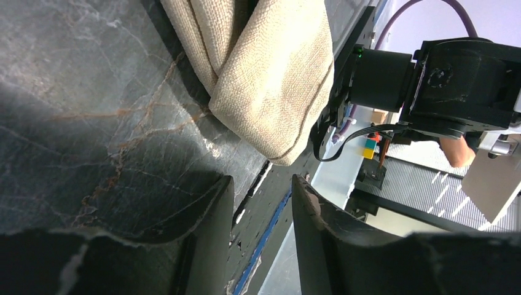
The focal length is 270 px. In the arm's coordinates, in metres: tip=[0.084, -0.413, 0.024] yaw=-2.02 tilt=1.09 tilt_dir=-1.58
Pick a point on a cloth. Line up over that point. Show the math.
Cloth: at (261, 58)
Spot straight below the gripper: (235, 172)
Gap right in the picture ≈ -0.012 m (measured parallel to the ground, though from here the point appears right of the landing spot)
Gap up in the picture ≈ 0.070 m
Picture right, in the arm's axes = (cos(yaw), sin(yaw)) = (cos(-2.02), sin(-2.02)) = (-0.434, -0.901)
Picture up, in the arm's axes = (-sin(yaw), cos(yaw)) = (0.901, -0.434)
Move = gap right * picture right + gap up * picture up = -0.012 * (-0.434, -0.901) + 0.070 * (0.901, -0.434) = (0.068, -0.020) m
Goal = tip + move = (0.084, -0.413) + (0.068, -0.020) = (0.152, -0.433) m
Distance to move = sqrt(0.068^2 + (-0.020)^2) = 0.071 m
Lined up before moving (within 0.02 m)? 0.071 >= 0.02, so no
